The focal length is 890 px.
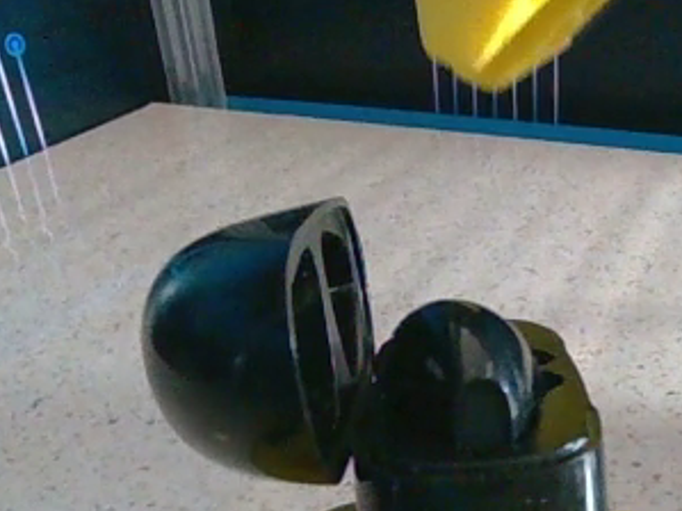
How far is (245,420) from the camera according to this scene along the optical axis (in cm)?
8.6

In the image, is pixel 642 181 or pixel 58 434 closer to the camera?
pixel 58 434

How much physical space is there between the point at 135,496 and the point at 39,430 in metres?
0.073

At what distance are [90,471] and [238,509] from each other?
0.071 meters

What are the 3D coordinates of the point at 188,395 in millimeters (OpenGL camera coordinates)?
(-14, -13, -87)

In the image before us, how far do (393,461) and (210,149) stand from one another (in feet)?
2.211

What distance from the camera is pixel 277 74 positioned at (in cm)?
85.4

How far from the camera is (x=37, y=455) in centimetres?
39.4

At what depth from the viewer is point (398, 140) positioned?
2.295 ft

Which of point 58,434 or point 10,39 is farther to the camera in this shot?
point 10,39

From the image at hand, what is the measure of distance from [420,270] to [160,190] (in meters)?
0.237

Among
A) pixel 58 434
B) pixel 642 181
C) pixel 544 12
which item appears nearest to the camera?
pixel 544 12

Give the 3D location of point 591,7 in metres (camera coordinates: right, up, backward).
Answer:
(0.071, 0.070, -0.243)

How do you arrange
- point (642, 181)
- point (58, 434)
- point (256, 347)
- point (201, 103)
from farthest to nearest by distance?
point (201, 103) → point (642, 181) → point (58, 434) → point (256, 347)

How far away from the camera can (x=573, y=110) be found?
2.324 ft

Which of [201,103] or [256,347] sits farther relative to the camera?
[201,103]

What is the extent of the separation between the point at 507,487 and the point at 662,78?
654mm

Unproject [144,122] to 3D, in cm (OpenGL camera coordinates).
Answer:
(-16.8, 11.7, -80.9)

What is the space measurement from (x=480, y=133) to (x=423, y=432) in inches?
26.97

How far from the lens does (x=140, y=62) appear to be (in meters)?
0.850

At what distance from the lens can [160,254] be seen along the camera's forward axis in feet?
1.838

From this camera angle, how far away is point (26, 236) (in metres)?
0.610

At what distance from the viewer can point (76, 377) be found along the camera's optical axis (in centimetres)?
44.6
